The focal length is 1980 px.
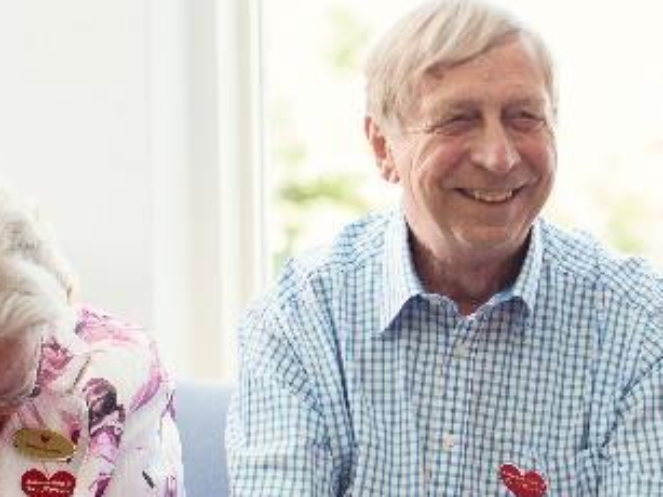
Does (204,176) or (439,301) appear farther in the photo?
(204,176)

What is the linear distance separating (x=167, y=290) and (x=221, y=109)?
33cm

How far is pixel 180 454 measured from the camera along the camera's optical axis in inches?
103

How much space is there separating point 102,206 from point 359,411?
3.34 feet

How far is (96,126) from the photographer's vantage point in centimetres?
325

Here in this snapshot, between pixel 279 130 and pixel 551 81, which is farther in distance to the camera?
pixel 279 130

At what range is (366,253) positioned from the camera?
2.46 m

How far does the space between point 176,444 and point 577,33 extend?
3.83 feet

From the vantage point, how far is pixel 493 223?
2300mm

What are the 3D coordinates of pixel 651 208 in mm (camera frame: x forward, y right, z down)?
(3293, 535, -67)

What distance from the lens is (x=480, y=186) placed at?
7.53ft

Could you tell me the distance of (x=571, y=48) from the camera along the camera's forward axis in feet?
10.8

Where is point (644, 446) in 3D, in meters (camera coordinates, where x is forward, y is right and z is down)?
(2.24, 0.36, 0.23)

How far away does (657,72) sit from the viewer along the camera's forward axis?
327cm

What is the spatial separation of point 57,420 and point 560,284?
61 centimetres

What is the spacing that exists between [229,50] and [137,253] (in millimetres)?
426

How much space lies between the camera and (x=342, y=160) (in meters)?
3.47

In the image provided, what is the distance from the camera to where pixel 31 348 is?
7.23 ft

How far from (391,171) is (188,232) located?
102 cm

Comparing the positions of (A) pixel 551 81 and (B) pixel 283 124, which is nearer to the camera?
(A) pixel 551 81

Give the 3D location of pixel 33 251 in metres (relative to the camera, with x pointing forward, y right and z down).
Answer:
(2.24, -0.33, 0.00)
